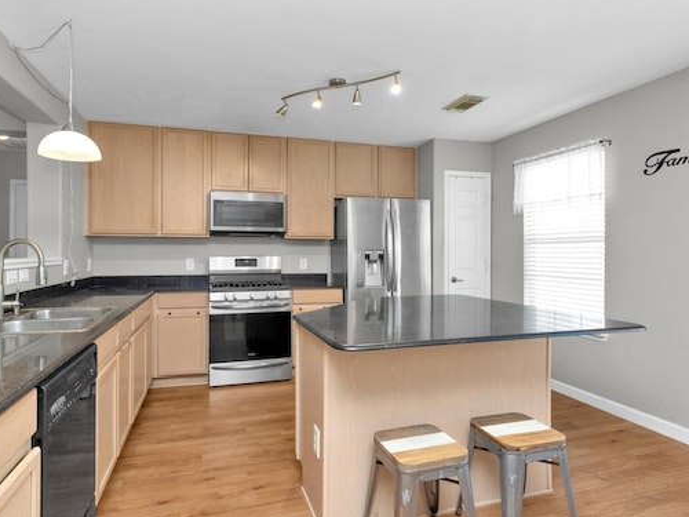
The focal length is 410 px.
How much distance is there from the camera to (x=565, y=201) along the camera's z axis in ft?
11.9

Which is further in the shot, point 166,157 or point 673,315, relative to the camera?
point 166,157

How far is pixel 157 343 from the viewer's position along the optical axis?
3.71 m

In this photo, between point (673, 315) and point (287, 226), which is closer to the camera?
point (673, 315)

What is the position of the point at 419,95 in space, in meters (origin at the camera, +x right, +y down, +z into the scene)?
(0.57, -1.25, 3.20)

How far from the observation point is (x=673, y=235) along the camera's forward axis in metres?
2.83

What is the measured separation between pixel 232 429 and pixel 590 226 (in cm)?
322

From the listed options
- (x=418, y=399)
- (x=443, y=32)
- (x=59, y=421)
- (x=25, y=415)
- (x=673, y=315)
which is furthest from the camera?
(x=673, y=315)

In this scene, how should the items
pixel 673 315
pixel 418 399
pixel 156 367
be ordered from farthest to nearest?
1. pixel 156 367
2. pixel 673 315
3. pixel 418 399

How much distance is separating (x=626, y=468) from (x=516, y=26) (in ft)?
8.34

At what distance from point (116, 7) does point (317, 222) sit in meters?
2.62

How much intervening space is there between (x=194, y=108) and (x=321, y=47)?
148 centimetres

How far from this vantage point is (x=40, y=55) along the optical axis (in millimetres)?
2475

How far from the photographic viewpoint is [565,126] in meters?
3.67

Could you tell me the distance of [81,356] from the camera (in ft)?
5.13

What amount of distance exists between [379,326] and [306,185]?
2.82m

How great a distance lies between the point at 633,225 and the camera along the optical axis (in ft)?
10.2

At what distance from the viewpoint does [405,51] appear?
2.51 metres

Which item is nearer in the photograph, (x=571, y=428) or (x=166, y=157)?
(x=571, y=428)

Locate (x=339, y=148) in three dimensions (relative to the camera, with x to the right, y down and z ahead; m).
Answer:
(-0.06, -1.18, 4.45)

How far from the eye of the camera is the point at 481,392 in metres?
1.98

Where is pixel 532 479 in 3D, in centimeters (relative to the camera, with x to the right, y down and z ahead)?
(95, 111, 209)

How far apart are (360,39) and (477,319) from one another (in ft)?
5.46
